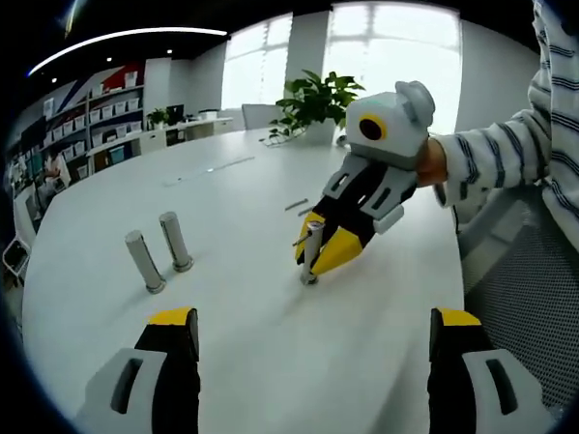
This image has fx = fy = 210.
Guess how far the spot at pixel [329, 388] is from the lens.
10.6 cm

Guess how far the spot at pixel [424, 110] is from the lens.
12.7 cm

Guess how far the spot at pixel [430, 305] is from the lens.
16.1 cm

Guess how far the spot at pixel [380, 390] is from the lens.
9.8 cm

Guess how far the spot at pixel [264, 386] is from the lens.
10.7 cm

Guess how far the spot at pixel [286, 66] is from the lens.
240.7 cm

